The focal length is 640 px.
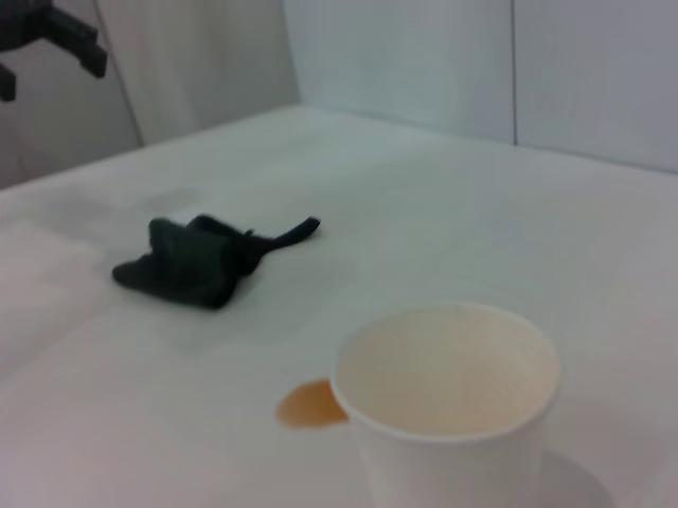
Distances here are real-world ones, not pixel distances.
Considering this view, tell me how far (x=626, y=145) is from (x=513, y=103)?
11.7 cm

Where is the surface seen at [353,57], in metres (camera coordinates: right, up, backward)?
(0.009, 0.237, -0.769)

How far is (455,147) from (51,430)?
451 millimetres

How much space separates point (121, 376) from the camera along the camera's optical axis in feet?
1.211

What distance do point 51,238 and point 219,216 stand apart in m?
0.152

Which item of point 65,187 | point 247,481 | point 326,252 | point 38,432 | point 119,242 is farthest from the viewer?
point 65,187

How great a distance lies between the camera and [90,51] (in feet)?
1.399

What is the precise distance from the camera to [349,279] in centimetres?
43.0

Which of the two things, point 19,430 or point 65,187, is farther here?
point 65,187

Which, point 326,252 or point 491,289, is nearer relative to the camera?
point 491,289

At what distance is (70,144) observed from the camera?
67.51 inches

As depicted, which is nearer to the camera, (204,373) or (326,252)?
(204,373)

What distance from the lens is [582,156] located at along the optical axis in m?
0.559

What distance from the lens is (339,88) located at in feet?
2.670

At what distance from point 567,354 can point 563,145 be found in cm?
29.1

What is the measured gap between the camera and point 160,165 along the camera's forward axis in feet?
2.379

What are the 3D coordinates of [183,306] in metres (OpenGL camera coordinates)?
(-0.108, -0.034, -0.427)

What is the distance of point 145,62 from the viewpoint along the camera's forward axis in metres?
1.521

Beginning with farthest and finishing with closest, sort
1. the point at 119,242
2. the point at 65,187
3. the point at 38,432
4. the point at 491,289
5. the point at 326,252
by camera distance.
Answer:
the point at 65,187 → the point at 119,242 → the point at 326,252 → the point at 491,289 → the point at 38,432

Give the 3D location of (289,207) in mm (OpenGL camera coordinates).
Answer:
(-49, 42, -560)

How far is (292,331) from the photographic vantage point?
38.3 centimetres

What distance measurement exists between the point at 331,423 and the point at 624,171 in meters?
0.351

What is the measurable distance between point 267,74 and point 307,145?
16.97 inches
